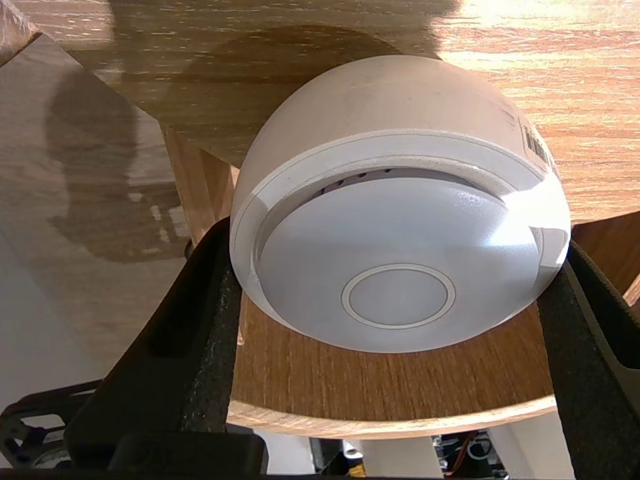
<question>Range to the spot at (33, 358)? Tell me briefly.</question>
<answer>Seen from the camera, the spot at (33, 358) lies at a depth of 39.1 inches.</answer>
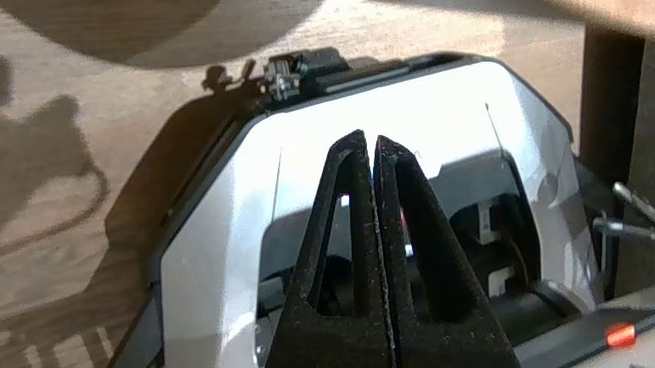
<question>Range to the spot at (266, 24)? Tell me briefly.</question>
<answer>Seen from the camera, the spot at (266, 24) lies at a depth of 28.0 inches.</answer>
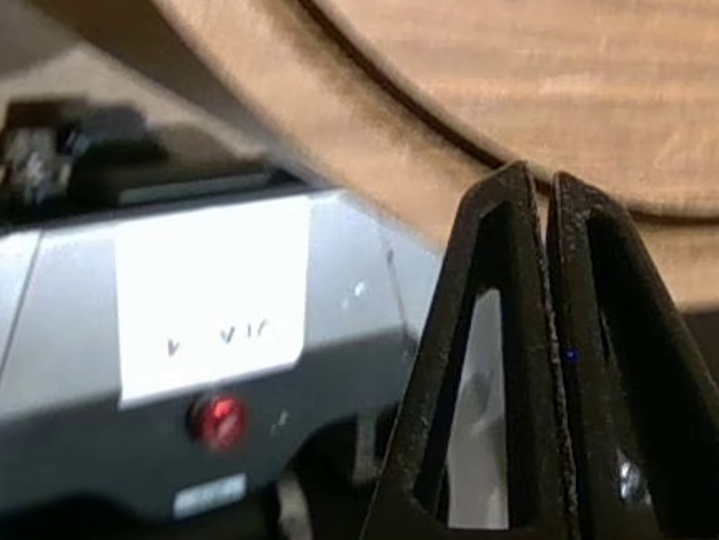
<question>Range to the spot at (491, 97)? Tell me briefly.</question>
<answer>Seen from the camera, the spot at (491, 97) lies at a depth of 7.7 inches.</answer>
